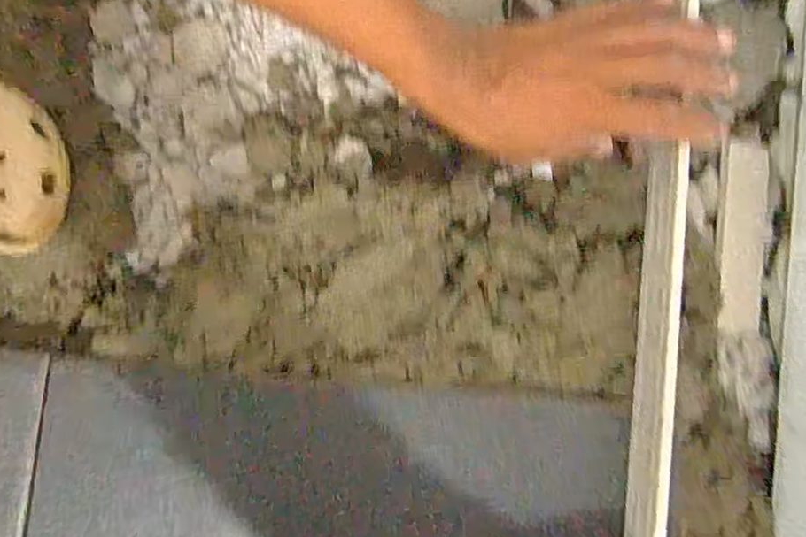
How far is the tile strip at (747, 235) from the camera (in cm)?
41.4
